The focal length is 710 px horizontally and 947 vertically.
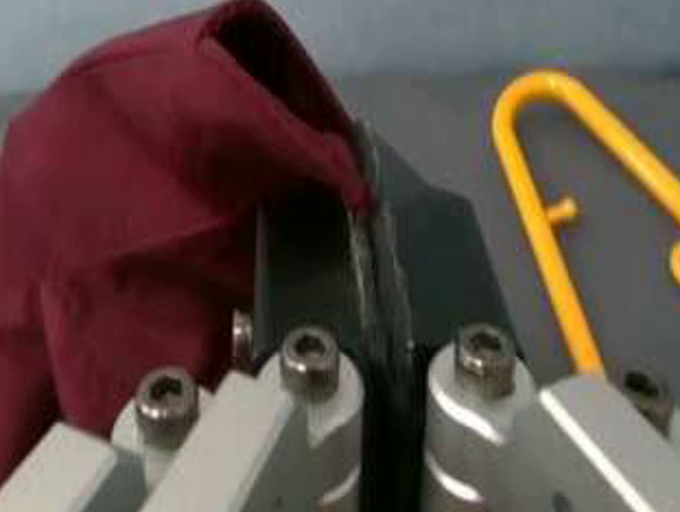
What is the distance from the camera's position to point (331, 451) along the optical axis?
0.297ft

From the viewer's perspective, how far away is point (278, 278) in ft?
0.360

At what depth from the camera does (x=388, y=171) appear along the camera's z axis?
0.128 meters

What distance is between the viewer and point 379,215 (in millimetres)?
119

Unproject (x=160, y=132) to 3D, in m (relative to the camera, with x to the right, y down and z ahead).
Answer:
(-0.034, -0.018, 0.131)

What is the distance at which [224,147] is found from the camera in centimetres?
12.5

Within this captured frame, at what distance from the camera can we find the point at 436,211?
120mm

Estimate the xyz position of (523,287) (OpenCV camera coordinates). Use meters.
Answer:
(0.082, 0.010, 0.329)

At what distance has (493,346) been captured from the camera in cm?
9.5

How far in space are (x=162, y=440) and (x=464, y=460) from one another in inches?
1.47

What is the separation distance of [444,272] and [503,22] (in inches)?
14.21

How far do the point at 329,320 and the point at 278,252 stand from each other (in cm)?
1.6

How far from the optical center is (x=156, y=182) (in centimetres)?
13.7

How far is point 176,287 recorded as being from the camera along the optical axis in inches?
5.75

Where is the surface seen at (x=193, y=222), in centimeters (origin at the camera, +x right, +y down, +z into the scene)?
(-2.9, -0.5, 13.6)
